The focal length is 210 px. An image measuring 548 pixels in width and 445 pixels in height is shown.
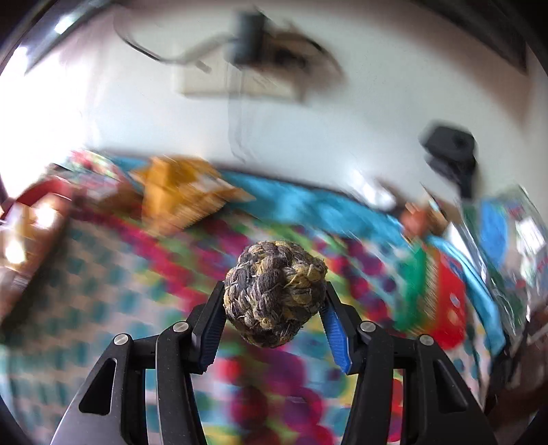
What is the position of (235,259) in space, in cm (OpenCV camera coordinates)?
(-3.2, 2.3, 17.4)

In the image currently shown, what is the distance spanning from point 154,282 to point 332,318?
0.137 m

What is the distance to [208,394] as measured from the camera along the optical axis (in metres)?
0.096

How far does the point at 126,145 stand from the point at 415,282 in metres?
0.518

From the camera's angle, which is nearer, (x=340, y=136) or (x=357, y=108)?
(x=357, y=108)

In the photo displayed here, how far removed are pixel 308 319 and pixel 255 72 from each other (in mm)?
291

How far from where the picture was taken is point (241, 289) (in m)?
0.086

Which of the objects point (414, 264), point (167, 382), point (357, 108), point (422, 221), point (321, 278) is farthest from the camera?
point (357, 108)

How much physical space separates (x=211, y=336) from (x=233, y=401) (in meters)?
0.060

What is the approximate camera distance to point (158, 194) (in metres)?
0.199

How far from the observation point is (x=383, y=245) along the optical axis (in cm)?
20.3

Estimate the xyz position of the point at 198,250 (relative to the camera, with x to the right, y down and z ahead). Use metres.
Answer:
(-0.066, 0.015, 0.177)

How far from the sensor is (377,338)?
0.213 feet

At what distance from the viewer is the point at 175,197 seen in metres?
0.198

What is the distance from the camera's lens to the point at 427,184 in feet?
0.935

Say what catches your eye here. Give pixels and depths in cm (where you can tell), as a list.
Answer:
- yellow packet (185,195): 20.1 cm
- woven rope ball (274,291)

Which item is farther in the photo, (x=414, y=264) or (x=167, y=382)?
(x=414, y=264)

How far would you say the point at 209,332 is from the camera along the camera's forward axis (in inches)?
3.01
